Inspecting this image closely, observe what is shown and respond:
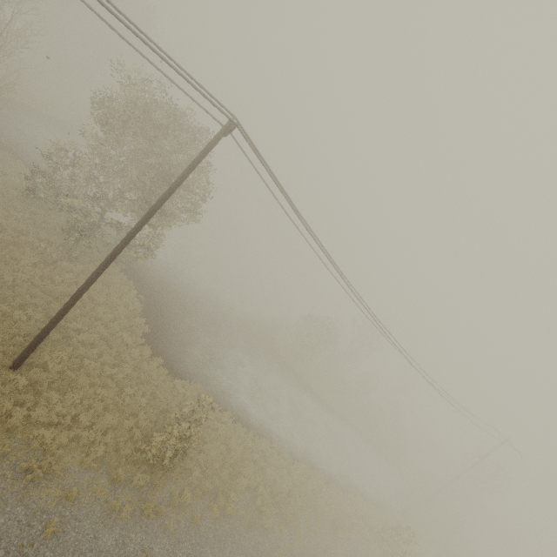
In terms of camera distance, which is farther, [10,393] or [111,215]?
[111,215]

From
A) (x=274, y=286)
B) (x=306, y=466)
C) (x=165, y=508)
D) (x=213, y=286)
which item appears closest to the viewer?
(x=165, y=508)

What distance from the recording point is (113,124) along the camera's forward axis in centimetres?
1500

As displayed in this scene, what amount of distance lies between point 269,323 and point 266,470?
21075 millimetres

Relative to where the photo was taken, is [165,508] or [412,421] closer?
[165,508]

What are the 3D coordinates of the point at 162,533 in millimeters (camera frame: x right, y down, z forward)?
(-4354, 9573, 10438)

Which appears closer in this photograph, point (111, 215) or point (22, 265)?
point (22, 265)

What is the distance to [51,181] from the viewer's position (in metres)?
15.6

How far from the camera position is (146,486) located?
36.0 feet

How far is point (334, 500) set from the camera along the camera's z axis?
64.8ft

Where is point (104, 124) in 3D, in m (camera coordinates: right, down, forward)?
(-9.12, -8.11, 14.62)

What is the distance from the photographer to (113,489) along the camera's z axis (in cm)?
1027

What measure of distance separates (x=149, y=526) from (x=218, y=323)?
1667 centimetres

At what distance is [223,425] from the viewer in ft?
54.7

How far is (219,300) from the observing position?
3022 cm

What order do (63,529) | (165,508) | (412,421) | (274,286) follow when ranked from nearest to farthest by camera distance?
(63,529) → (165,508) → (274,286) → (412,421)

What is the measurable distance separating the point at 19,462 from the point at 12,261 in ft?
32.4

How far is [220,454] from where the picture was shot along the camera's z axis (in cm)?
1540

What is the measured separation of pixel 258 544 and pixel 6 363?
13.5 m

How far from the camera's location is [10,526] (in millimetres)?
7793

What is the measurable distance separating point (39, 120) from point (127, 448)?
33304mm
